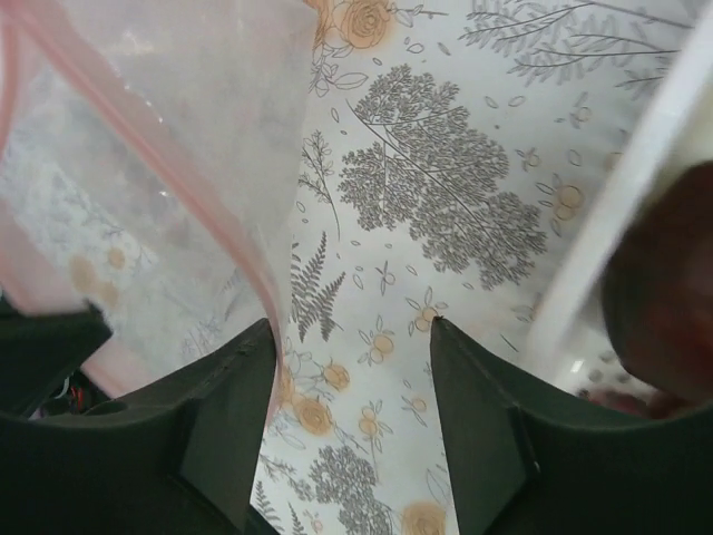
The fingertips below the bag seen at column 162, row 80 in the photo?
yes

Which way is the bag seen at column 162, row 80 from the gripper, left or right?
left

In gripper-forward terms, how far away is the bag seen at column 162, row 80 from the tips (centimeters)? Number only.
21.3

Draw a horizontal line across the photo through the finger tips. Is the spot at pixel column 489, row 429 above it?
no

